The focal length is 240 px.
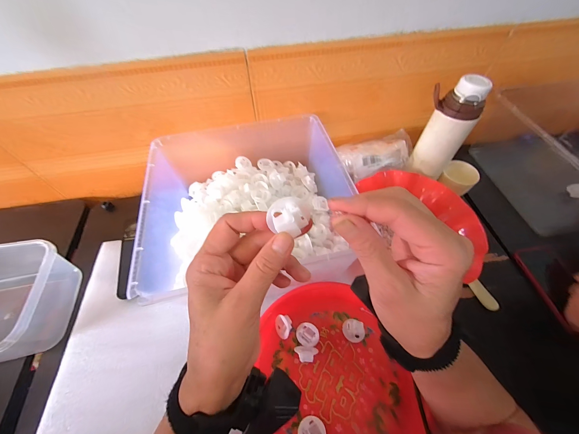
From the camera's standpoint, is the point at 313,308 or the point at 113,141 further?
the point at 113,141

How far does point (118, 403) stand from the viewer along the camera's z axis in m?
0.34

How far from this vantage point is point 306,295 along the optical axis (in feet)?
1.25

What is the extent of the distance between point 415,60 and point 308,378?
0.54 m

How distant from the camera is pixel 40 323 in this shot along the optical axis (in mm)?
393

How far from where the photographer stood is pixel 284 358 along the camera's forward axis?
13.84 inches

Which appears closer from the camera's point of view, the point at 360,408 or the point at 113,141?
the point at 360,408

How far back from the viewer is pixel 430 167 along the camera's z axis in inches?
18.99

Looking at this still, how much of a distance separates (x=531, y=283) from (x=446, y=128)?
31.1cm

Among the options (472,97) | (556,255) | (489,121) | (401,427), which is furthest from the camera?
(489,121)

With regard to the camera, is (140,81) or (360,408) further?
(140,81)

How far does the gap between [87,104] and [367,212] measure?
49.2 cm

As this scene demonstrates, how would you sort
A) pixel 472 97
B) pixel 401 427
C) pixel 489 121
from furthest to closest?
1. pixel 489 121
2. pixel 472 97
3. pixel 401 427

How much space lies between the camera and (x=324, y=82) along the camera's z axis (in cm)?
43.5

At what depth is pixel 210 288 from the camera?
0.566 ft

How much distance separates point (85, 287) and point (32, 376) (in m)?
0.13

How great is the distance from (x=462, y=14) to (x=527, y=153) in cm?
50.5

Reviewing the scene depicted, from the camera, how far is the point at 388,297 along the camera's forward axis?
0.16m

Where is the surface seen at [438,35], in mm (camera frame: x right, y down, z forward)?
(243, -298, 399)

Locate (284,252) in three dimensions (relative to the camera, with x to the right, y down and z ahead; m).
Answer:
(-0.004, 0.025, 0.171)

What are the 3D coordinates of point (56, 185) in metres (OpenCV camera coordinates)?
(-0.502, -0.067, 0.524)

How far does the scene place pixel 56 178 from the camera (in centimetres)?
51.4

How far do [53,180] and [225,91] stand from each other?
42.2cm
